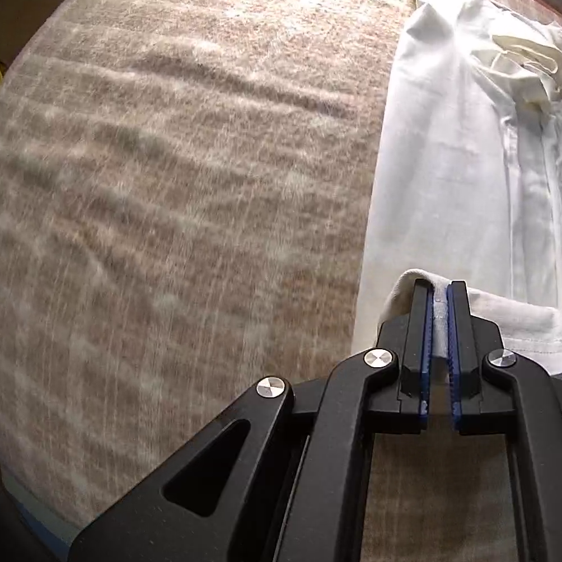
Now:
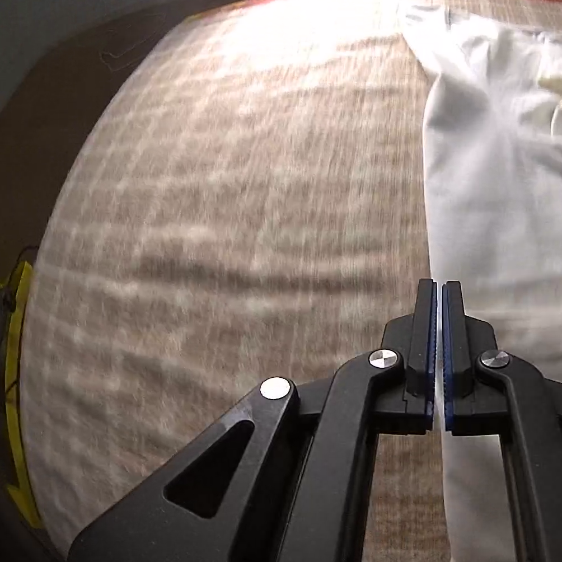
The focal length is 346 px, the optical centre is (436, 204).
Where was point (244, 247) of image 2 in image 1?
[247, 62]
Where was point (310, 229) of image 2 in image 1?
[304, 64]
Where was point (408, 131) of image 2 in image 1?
[390, 33]
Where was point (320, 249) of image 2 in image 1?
[308, 78]
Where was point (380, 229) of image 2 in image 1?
[355, 80]
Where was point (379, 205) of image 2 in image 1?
[358, 66]
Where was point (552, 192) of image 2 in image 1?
[480, 102]
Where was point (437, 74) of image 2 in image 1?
[424, 2]
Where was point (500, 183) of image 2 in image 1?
[445, 82]
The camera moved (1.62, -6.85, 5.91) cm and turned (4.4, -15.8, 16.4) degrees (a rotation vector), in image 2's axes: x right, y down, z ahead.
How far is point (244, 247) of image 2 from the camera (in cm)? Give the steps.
Same point in image 1: (247, 62)
Lens distortion: too large to triangulate
Depth ≈ 16.1 cm
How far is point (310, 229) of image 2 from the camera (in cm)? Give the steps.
Same point in image 1: (304, 64)
Lens distortion: too large to triangulate
Depth ≈ 16.9 cm
